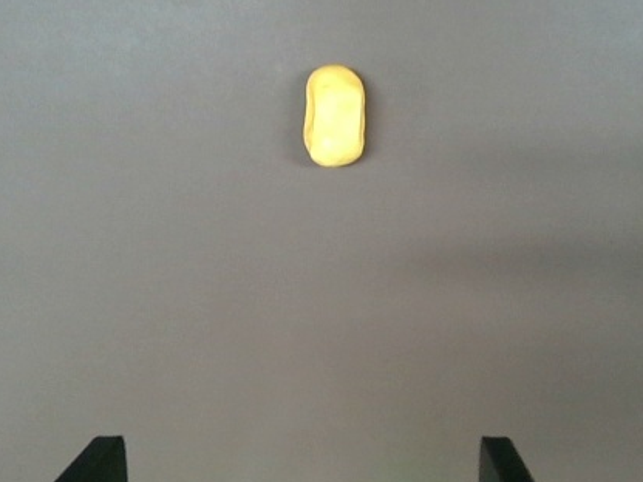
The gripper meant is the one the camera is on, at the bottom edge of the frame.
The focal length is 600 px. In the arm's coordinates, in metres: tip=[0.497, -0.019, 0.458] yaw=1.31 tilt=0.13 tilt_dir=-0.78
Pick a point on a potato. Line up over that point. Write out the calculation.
Potato: at (339, 115)
Spot straight below the gripper: (360, 223)
Gap right in the picture ≈ -0.015 m
Gap up in the picture ≈ 0.107 m
Picture right, in the arm's axes = (cos(yaw), sin(yaw)) = (cos(1.31), sin(1.31)) = (0.258, 0.966)
Picture up, in the arm's axes = (-sin(yaw), cos(yaw)) = (-0.966, 0.258)
Move = gap right × picture right + gap up × picture up = -0.015 × (0.258, 0.966) + 0.107 × (-0.966, 0.258) = (-0.107, 0.013) m
Goal = tip + move = (0.497, -0.019) + (-0.107, 0.013) = (0.390, -0.006) m
Length of the move = √((-0.107)² + 0.013²) = 0.108 m
Already lined up (within 0.02 m)? 0.108 ≥ 0.02, so no
